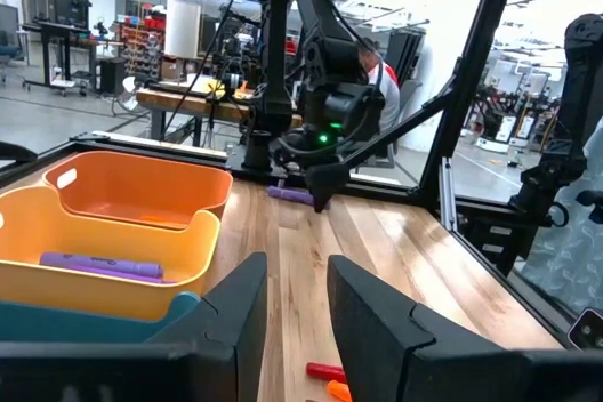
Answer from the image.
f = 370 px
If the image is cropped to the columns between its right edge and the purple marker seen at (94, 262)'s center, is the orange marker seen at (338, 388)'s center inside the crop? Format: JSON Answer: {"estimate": "yes"}
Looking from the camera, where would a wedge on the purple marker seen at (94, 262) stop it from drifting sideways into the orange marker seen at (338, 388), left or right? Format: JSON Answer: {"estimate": "right"}
